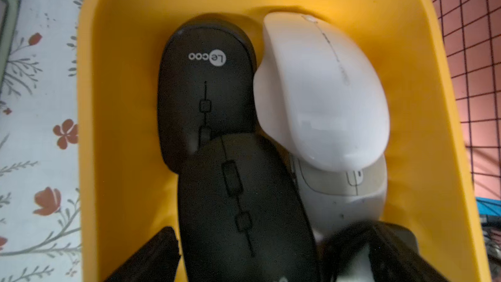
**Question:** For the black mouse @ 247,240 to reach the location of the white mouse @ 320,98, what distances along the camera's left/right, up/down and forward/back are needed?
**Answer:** right by 32 mm / up by 55 mm / forward by 12 mm

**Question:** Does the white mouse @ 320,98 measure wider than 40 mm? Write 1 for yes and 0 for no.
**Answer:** 1

